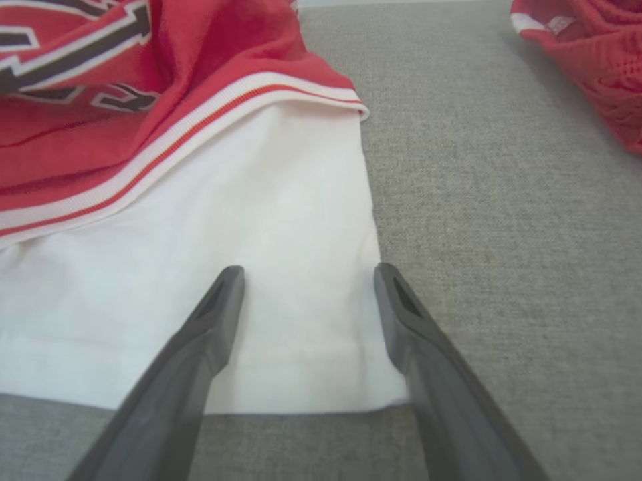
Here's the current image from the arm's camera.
Question: Between the point at (139, 325) and the point at (41, 121), how far is it? In cm, please. Just the number.
Answer: 7.8

Question: For this image, determine the depth of the point at (620, 345). In cm, please. Just the number.
Answer: 8.8

Question: distance camera the point at (406, 90)
In cm, please. Just the number.
Answer: 16.9

